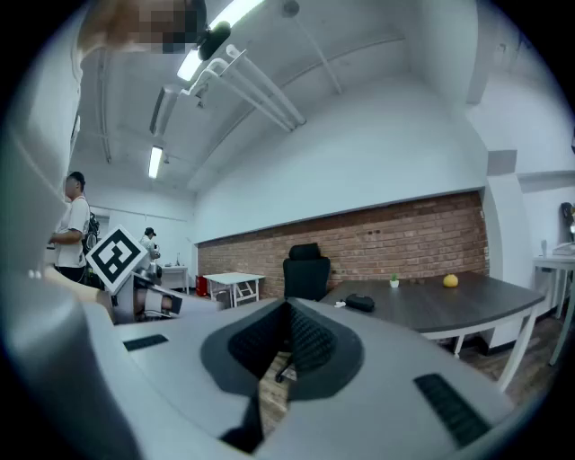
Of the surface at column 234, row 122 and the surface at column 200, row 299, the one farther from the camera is the surface at column 234, row 122.
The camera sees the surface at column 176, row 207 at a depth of 3.43 meters.
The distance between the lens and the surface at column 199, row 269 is 3.46 meters.
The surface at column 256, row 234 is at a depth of 2.05 meters.
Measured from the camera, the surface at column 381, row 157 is 1.01 meters away.
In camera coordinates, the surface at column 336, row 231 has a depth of 1.34 meters.
